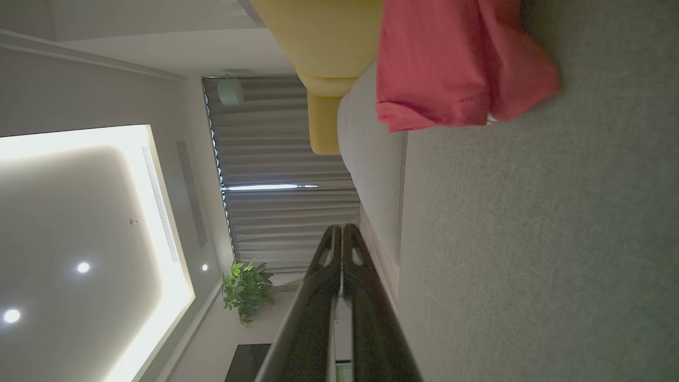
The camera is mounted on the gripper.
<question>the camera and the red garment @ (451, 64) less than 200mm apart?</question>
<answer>Yes</answer>
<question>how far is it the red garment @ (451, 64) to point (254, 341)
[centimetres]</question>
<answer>343.4cm</answer>
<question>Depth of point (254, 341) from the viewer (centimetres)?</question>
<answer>300.1cm</answer>
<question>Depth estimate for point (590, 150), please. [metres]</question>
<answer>0.111m</answer>
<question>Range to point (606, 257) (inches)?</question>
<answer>4.2in</answer>
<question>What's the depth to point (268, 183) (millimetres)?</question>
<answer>3786mm</answer>
